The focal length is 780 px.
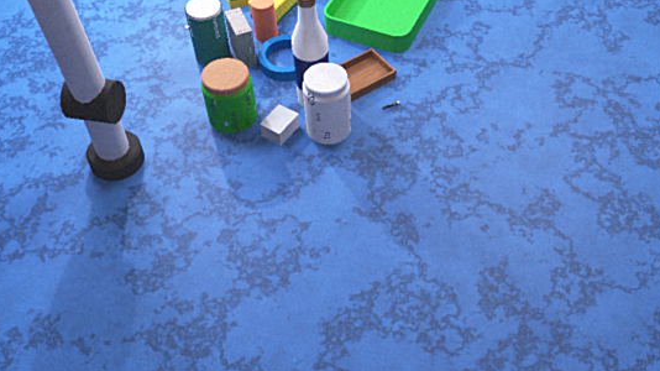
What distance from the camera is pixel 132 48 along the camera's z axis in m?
1.496

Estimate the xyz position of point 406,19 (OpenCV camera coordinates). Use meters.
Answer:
(0.150, -0.328, 1.514)

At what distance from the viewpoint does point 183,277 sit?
3.853 ft

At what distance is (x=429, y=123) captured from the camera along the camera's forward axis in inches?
52.93

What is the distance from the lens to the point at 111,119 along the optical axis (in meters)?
1.191

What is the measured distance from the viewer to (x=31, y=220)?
4.111 ft

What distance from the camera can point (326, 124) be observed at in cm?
127.7

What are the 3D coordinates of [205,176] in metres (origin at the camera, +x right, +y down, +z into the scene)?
(-0.204, -0.016, 1.293)

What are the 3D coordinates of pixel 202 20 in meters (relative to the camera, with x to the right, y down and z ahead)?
(-0.223, -0.289, 1.359)

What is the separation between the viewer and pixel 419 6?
153.6 centimetres

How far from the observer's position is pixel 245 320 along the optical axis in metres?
1.125

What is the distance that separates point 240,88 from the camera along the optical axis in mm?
1277
